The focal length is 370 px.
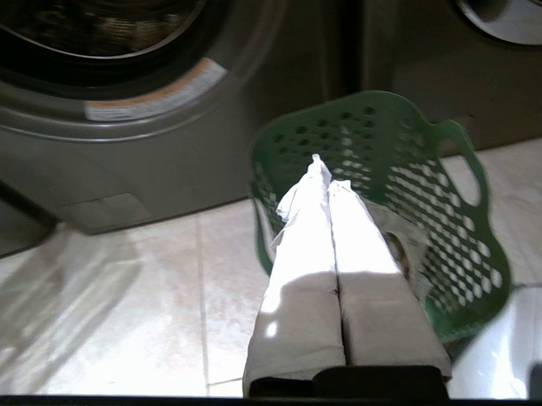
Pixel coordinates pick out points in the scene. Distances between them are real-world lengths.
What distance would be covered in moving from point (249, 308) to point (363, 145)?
15.85 inches

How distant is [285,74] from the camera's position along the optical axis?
0.623 m

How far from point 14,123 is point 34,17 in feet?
1.043

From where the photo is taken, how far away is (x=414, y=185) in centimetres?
62.9

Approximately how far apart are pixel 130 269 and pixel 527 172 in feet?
3.086

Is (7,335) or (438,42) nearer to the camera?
(438,42)

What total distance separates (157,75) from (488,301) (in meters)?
0.601

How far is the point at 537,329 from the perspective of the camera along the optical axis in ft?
1.392

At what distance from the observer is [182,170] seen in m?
0.751

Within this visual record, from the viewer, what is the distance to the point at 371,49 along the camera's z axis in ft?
1.954

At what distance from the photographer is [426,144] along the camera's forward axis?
0.548 metres

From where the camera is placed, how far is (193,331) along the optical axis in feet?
2.487

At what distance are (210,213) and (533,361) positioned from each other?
0.689 meters

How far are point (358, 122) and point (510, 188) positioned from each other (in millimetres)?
428

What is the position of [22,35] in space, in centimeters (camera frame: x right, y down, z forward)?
(-40.1, -27.1, 61.2)

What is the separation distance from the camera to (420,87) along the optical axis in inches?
25.66

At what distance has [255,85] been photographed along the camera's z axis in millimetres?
625

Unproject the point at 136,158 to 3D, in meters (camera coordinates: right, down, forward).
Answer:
(-0.251, -0.083, 0.698)

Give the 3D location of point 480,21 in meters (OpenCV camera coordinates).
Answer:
(0.318, -0.277, 0.535)
